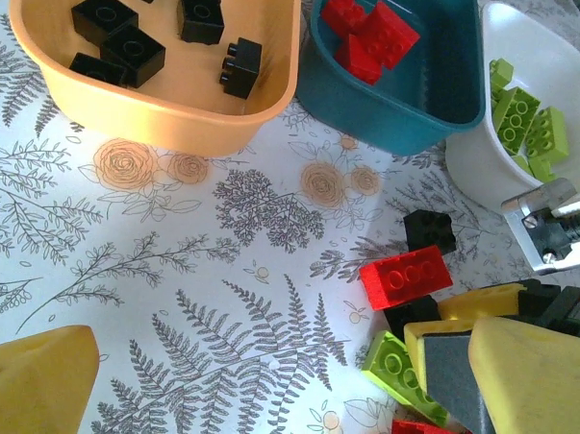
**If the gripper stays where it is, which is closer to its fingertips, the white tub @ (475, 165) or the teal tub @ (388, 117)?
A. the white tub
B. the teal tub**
B

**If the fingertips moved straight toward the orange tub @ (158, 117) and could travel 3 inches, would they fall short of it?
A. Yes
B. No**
A

